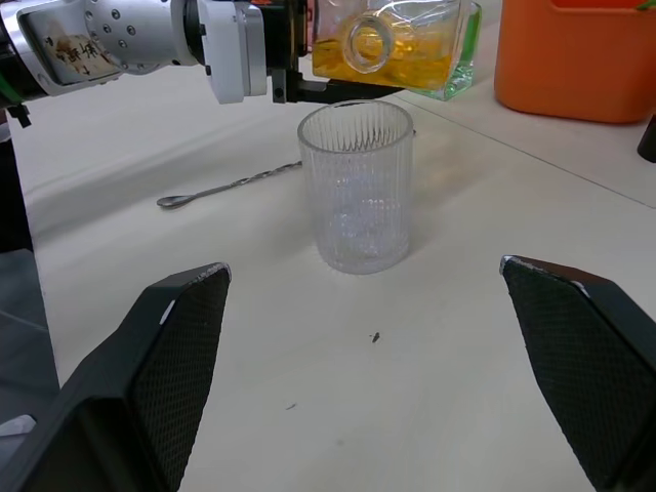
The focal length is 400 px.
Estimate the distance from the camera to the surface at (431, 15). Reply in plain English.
That's 22.1 cm.

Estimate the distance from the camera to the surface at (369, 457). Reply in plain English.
That's 18.9 cm.

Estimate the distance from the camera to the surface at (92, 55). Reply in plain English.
That's 26.2 cm.

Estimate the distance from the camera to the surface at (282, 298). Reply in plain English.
That's 26.8 cm.

